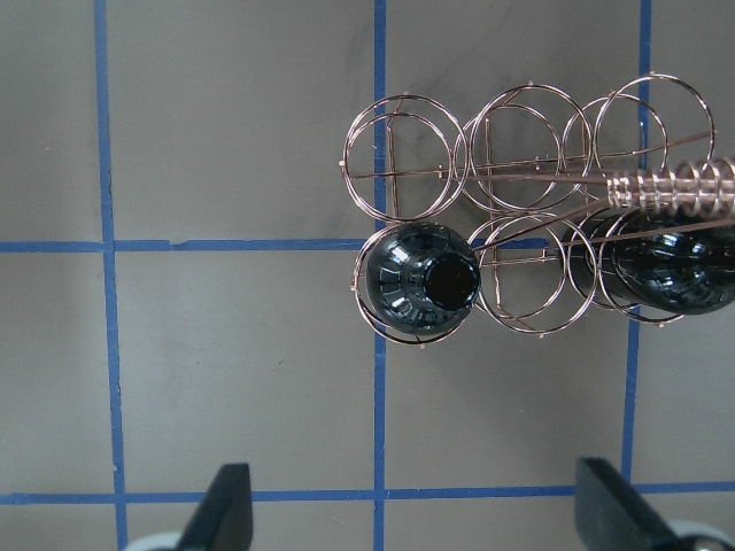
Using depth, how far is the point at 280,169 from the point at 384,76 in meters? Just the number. 0.123
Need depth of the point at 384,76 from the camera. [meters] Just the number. 0.468
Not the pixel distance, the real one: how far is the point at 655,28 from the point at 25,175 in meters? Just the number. 0.574
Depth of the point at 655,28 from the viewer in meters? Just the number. 0.471
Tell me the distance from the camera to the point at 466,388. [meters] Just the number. 0.498
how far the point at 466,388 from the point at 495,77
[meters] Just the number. 0.284
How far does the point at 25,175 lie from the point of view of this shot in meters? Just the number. 0.467
